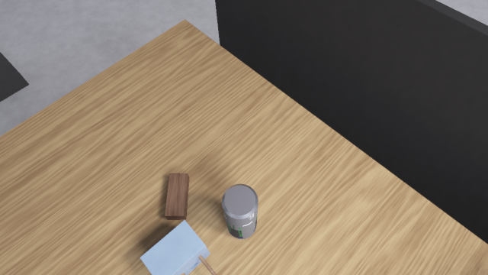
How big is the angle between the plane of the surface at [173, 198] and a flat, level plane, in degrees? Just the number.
0
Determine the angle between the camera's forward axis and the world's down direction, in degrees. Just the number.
30
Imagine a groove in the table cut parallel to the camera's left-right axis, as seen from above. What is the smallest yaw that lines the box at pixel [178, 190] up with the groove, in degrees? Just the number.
89
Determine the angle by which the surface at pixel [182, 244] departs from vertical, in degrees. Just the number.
90
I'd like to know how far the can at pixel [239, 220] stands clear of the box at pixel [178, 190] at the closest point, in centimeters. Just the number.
7.5
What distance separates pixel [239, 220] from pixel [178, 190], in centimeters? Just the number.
17.3
